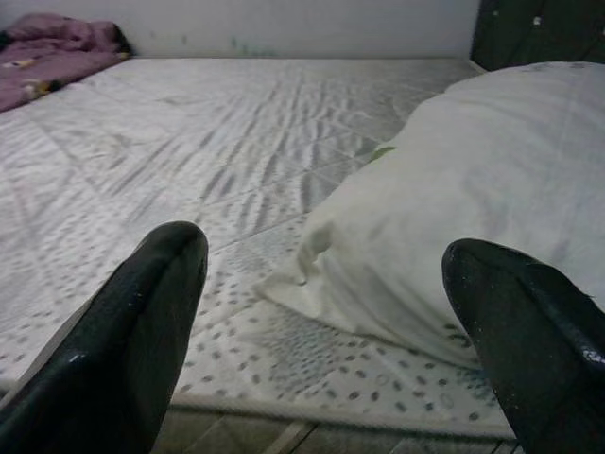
The scene depth at the surface at (428, 338) is 304 mm.
Depth comparison of the surface at (306, 340) and the surface at (505, 207): the farther is the surface at (306, 340).
The surface at (391, 124) is more remote from the camera than the surface at (325, 367) by 501 mm.
The camera sees the surface at (547, 229) at a depth of 252 mm.
The surface at (306, 340) and the surface at (505, 207) sit about 196 mm from each other.
The distance between the lens and the surface at (591, 163) is 286 mm.
Measured in 3D, the distance from the surface at (391, 124) to the surface at (428, 338) is 607 mm.
